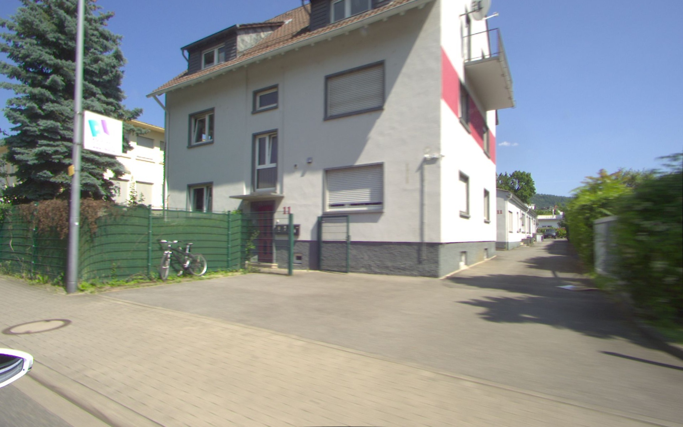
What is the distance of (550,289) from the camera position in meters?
8.23

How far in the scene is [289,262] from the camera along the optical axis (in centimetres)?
1226

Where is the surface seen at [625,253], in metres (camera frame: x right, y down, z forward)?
(4.22, 0.47, 5.19)

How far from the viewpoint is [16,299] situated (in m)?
6.60

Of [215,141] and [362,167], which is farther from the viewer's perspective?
[215,141]

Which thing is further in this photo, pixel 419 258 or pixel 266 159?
pixel 266 159

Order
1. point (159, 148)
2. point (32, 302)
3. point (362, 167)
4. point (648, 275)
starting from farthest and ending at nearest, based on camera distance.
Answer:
point (159, 148) > point (362, 167) > point (32, 302) > point (648, 275)

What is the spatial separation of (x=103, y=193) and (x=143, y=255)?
7494 millimetres

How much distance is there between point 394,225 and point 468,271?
3.23m

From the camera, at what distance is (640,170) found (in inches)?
1064

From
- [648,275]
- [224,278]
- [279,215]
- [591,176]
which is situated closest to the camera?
[648,275]

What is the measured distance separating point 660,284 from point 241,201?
12.2m

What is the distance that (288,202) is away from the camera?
1237 centimetres

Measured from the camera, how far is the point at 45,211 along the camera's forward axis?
832 cm

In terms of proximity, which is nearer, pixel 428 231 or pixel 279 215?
pixel 428 231

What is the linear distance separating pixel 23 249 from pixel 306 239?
7757 mm

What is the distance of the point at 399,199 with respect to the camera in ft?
33.6

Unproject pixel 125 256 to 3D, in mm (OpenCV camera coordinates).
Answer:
(-5247, 836, 8462)

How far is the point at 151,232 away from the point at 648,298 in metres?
10.1

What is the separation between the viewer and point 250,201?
13.4 meters

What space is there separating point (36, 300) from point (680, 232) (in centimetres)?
1040

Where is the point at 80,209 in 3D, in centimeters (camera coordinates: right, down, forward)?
(-547, -22, 730)

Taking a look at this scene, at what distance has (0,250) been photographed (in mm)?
10212
